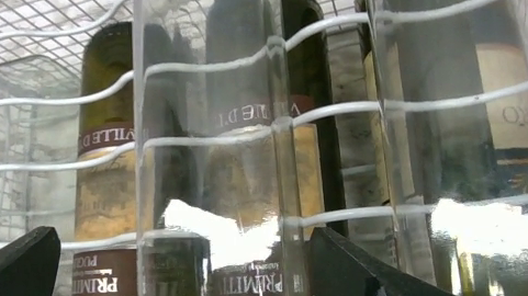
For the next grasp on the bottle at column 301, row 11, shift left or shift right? right
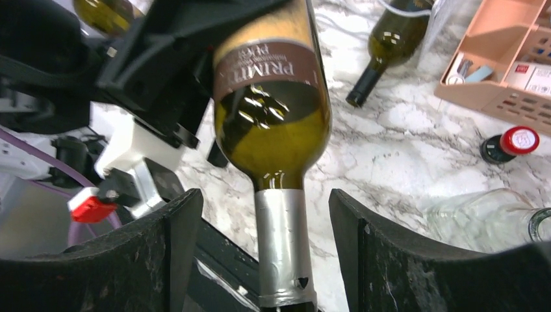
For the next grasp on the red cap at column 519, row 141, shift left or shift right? right
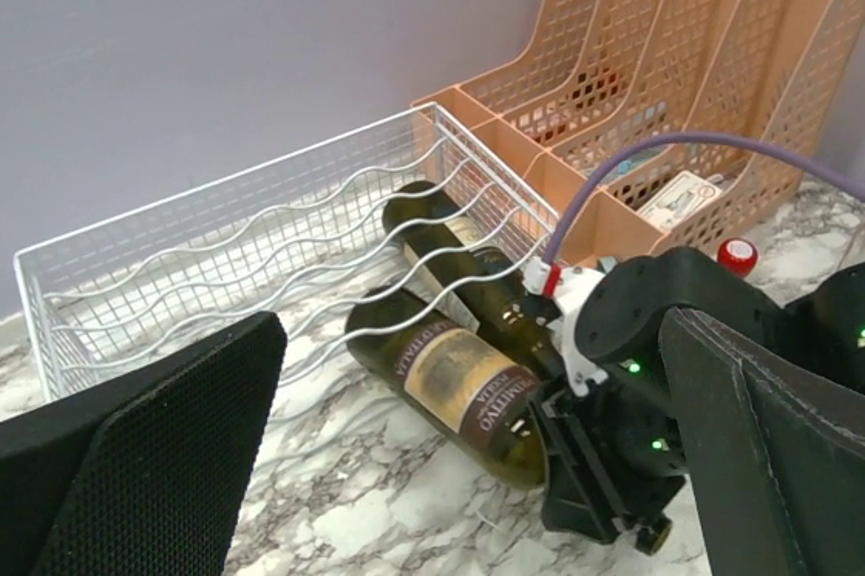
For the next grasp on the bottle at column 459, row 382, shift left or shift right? left
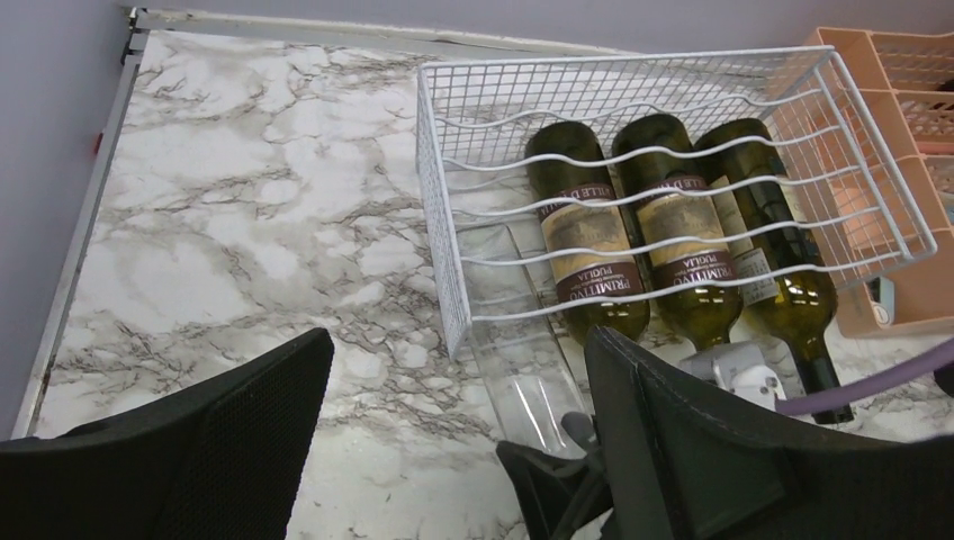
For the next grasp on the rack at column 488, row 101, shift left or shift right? right
